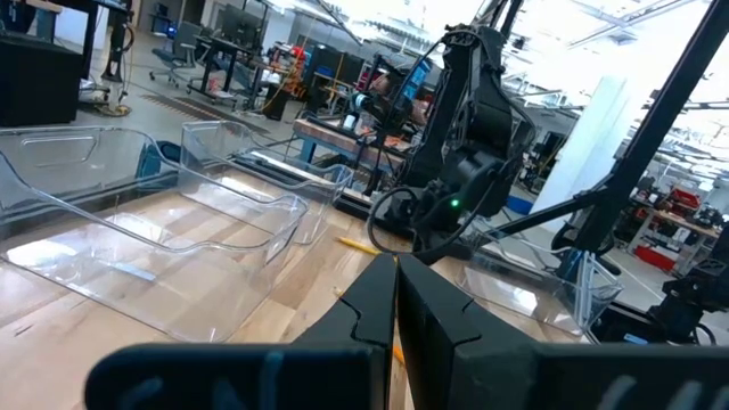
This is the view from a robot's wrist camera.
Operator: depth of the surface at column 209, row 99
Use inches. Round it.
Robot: The depth is 186 in.
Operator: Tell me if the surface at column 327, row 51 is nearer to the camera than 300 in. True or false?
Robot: true
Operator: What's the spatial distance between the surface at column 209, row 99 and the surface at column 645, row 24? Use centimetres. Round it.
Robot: About 512 cm, straight-line.
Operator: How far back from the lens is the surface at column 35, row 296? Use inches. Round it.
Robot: 12 in from the camera.
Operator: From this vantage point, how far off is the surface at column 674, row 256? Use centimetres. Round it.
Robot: Estimated at 411 cm.
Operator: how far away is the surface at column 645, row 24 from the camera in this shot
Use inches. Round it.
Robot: It's 154 in away.
